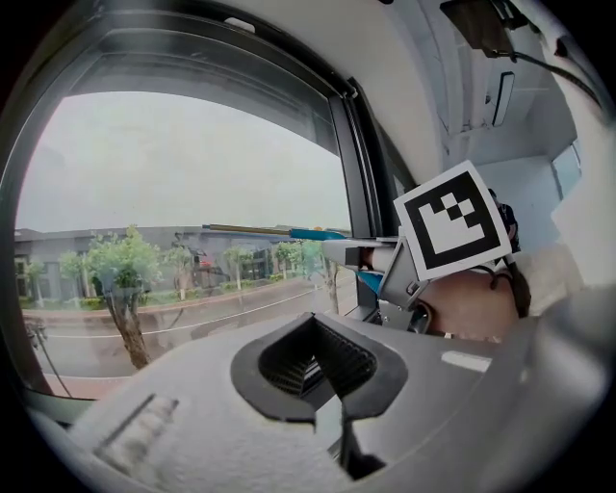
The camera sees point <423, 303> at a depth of 4.0 in.
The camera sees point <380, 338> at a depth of 2.6 in.
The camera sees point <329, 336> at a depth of 3.2 in.
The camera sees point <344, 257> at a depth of 6.1 in.
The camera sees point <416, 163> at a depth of 40.7 in.
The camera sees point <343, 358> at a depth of 2.8 in.
